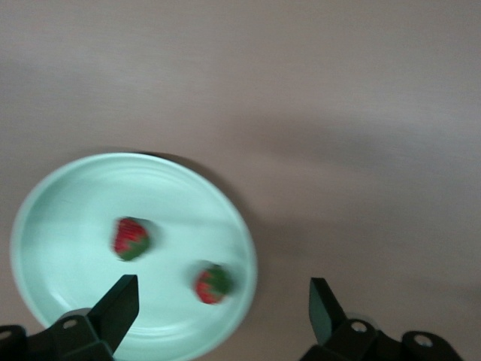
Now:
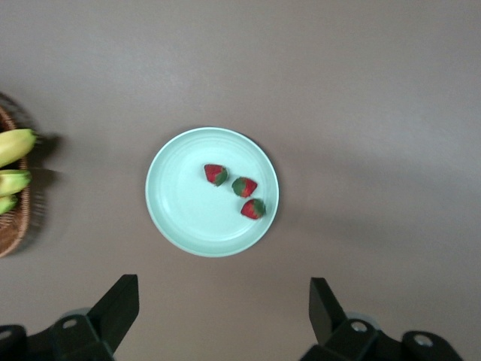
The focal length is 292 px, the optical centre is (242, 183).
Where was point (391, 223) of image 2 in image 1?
[444, 284]
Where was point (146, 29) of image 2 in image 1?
out of view
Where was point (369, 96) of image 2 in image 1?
[405, 75]
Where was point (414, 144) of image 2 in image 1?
out of view
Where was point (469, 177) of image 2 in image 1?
out of view
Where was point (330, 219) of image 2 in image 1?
[344, 286]
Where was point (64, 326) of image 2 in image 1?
on the gripper
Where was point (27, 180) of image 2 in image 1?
out of view
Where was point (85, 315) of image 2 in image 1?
on the gripper
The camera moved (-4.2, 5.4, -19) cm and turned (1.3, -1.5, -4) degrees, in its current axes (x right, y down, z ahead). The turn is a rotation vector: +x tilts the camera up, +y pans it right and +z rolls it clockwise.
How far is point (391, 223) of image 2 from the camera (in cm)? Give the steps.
In image 1: (444, 284)
Lens distortion: small
Without the rotation = (444, 284) rotated by (-1.3, 1.5, 4) degrees = (449, 308)
Shift in y = 308 − 223 = 85 px
Pixels from centre = 308 − 183 = 125 px
Depth = (focal length × move down − pixels from centre × move ahead) ÷ shift = (292 × 5.4 − 125 × (-19)) ÷ 85 = (1576.8 − (-2375)) ÷ 85 = 3951.8 ÷ 85 = 46.5 cm
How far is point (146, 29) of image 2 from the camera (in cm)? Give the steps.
In image 1: out of view, so can't triangulate
Estimated depth ≈ 40.7 cm
